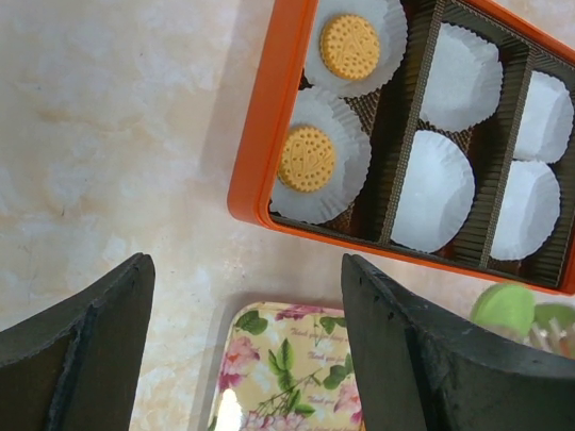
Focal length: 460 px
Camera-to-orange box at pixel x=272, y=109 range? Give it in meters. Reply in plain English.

Maybe 0.295 m.

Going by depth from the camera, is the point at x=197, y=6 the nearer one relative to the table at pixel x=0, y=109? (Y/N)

N

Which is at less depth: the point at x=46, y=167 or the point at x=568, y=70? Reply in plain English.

Should be the point at x=46, y=167.

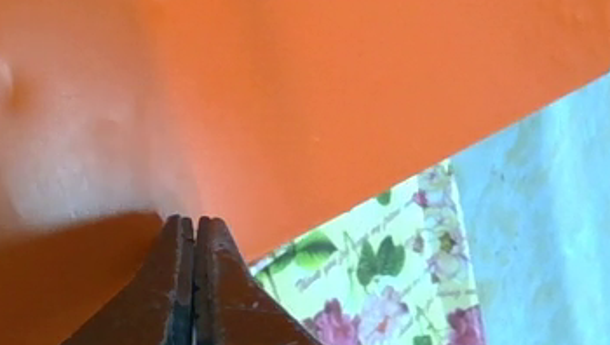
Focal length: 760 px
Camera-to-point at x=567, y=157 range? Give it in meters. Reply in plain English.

Maybe 0.500 m.

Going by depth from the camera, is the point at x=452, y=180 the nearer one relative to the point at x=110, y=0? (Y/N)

N

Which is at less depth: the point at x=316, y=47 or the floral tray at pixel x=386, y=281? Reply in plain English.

Should be the point at x=316, y=47.

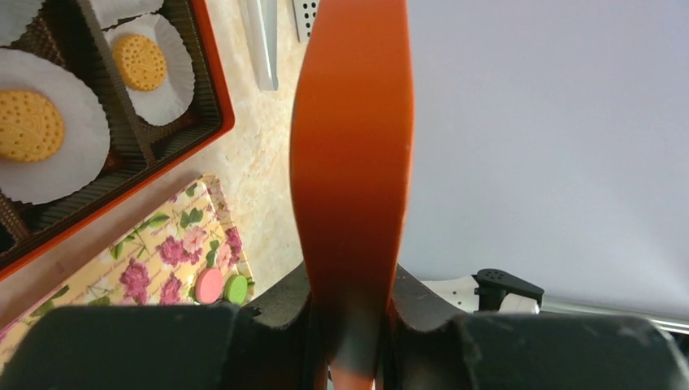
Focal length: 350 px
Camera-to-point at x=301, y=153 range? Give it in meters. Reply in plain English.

Maybe 0.053 m.

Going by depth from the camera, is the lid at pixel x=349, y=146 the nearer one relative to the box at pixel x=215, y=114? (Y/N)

Y

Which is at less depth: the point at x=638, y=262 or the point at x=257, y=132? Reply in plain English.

Should be the point at x=257, y=132.

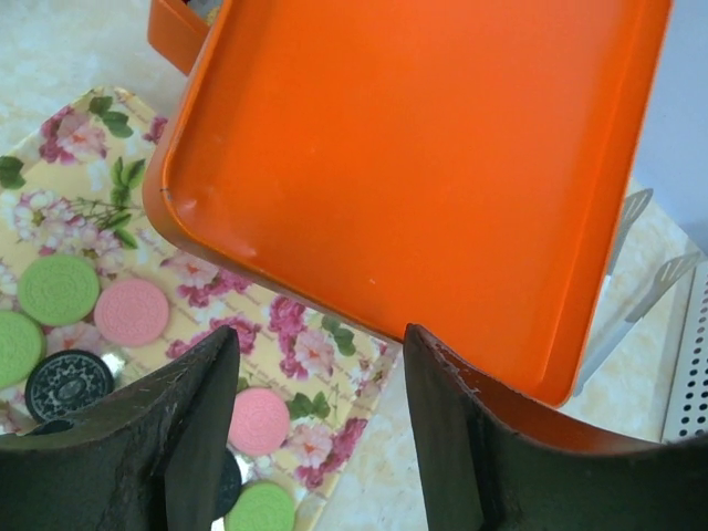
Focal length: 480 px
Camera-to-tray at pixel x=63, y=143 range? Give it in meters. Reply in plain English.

Maybe 0.315 m.

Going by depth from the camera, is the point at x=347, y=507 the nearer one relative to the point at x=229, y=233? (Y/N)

N

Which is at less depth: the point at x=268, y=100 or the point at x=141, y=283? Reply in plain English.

Should be the point at x=268, y=100.

